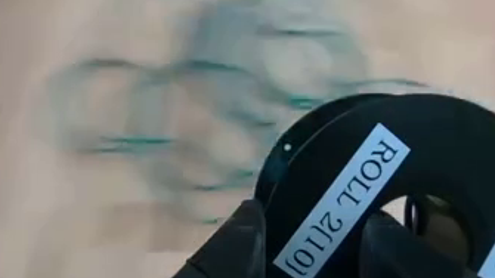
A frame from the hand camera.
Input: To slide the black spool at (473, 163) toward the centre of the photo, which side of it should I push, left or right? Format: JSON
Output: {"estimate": "right"}
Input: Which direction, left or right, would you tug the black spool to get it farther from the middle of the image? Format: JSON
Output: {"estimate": "right"}
